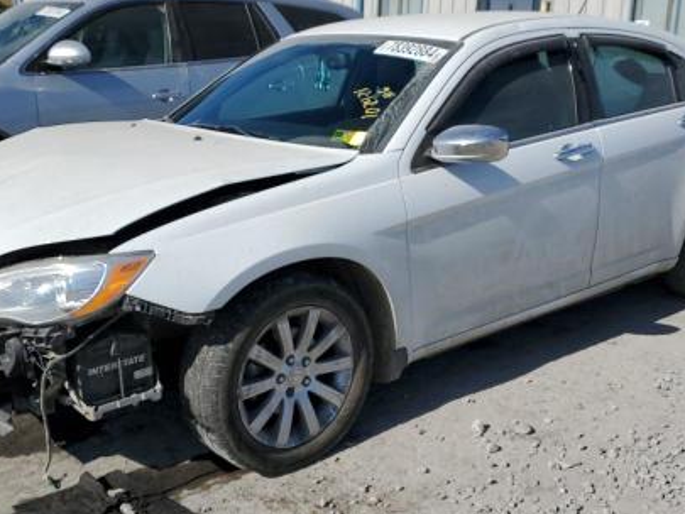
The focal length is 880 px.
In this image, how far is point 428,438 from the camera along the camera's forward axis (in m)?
3.60

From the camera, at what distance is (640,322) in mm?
5015

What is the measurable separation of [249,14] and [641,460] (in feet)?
15.9

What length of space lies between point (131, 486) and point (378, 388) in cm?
130

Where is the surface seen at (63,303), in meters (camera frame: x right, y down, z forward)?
(-0.90, 0.15, 2.82)

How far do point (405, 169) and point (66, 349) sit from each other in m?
1.49

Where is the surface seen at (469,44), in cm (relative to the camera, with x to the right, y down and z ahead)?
(56, -94, 391)

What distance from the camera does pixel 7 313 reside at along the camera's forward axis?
2846mm

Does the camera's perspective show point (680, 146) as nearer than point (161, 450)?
No

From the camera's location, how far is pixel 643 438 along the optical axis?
3.61 metres

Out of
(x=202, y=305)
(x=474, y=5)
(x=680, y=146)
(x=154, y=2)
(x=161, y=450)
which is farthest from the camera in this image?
(x=474, y=5)

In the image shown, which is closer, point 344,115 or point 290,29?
point 344,115

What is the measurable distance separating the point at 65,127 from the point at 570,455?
2.91 m

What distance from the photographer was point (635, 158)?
4.44 meters

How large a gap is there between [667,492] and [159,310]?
1919 millimetres

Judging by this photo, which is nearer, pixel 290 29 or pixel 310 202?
pixel 310 202

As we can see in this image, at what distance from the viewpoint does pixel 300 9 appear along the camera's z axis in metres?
7.24

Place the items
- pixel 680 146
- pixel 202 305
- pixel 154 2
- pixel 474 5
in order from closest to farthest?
pixel 202 305
pixel 680 146
pixel 154 2
pixel 474 5

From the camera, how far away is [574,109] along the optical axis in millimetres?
4269

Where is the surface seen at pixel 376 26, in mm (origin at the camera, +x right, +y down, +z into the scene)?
(169, -1159, 4431)

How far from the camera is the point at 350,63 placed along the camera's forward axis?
4188mm

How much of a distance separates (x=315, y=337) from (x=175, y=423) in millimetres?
826

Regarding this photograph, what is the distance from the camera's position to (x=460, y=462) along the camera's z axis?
341 centimetres
